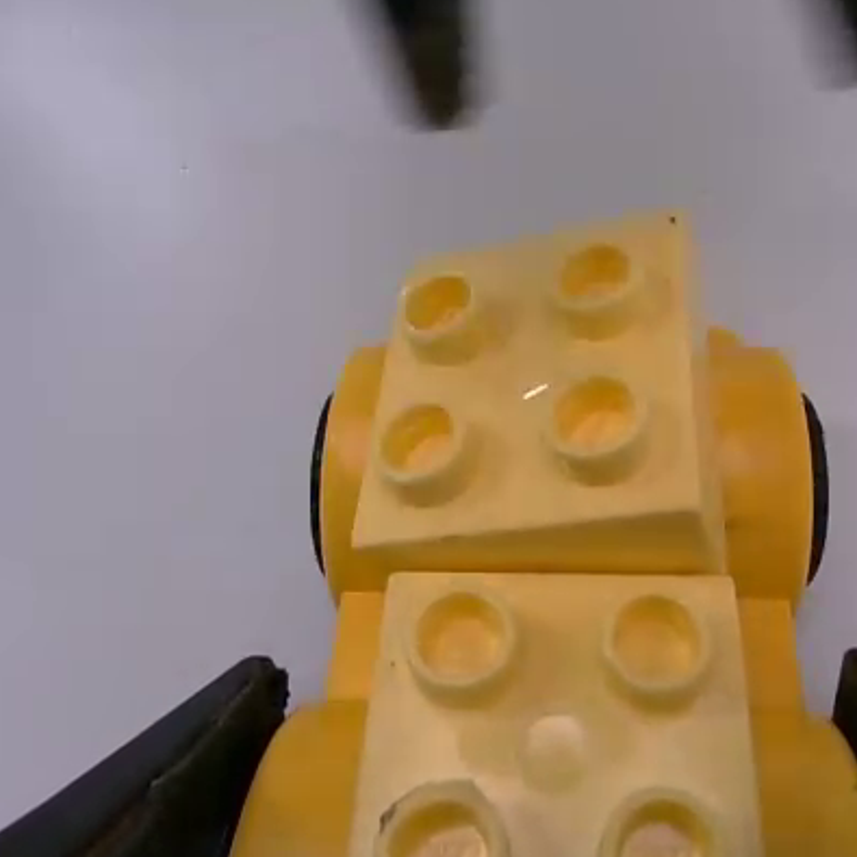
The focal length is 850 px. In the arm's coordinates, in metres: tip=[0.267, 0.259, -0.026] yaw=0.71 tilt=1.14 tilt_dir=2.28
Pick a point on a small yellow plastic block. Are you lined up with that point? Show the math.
Small yellow plastic block: pixel (560, 723)
Where the gripper would land if lowered vertically: (562, 703)
Gap right in the image ≈ -0.001 m
Gap up in the image ≈ -0.010 m
Image right, in the arm's axes = (cos(yaw), sin(yaw)) = (cos(0.71), sin(0.71)) = (0.758, 0.652)
Image up, in the arm's axes = (-sin(yaw), cos(yaw)) = (-0.652, 0.758)
Move = gap right × image right + gap up × image up = -0.001 × (0.758, 0.652) + (-0.010) × (-0.652, 0.758) = (0.006, -0.008) m
Goal = tip + move = (0.267, 0.259) + (0.006, -0.008) = (0.273, 0.251) m
Length of the move = √(0.006² + (-0.008)²) = 0.010 m
Lined up (within 0.02 m)? 0.010 < 0.02, so yes
